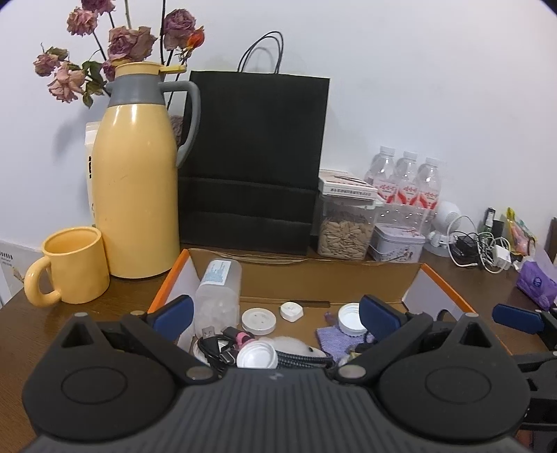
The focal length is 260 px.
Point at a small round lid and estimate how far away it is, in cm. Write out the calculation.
Pixel: (291, 310)
Edge pixels: (285, 302), (297, 320)
Apparent span = √((297 - 285)² + (320 - 302)²) = 22 px
Physical span ≈ 2.7 cm
Depth = focal length × physical span / apparent span = 260 × 2.7 / 22 = 31.9 cm
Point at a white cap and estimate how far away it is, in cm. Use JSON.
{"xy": [258, 354], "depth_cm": 17.5}
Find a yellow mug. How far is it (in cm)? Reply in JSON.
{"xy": [74, 257], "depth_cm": 24.7}
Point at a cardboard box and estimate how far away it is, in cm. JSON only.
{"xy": [326, 285], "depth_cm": 33.5}
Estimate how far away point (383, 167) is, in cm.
52.8
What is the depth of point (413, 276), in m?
0.341
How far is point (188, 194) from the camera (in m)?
0.457
